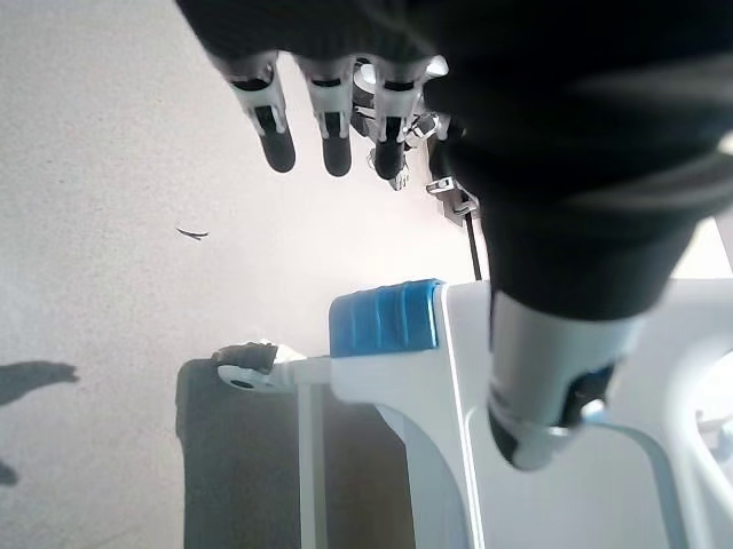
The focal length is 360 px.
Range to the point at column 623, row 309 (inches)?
Roughly 2.8 in from the viewpoint.
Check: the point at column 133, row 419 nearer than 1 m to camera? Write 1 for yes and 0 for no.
1
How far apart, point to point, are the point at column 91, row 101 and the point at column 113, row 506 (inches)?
About 23.3 in apart.
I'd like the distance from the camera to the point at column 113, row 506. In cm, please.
That's 48.5 cm.
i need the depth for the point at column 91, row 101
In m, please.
Close to 0.555 m.
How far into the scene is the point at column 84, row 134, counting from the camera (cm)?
It's roughly 53.9 cm from the lens.
